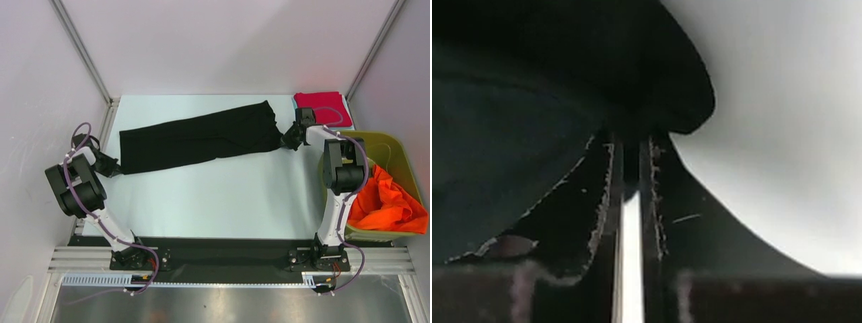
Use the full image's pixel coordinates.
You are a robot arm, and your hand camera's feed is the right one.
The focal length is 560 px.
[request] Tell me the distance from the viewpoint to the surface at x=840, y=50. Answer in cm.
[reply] 13.5
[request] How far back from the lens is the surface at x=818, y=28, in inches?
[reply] 5.3
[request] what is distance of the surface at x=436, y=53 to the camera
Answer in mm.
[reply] 180
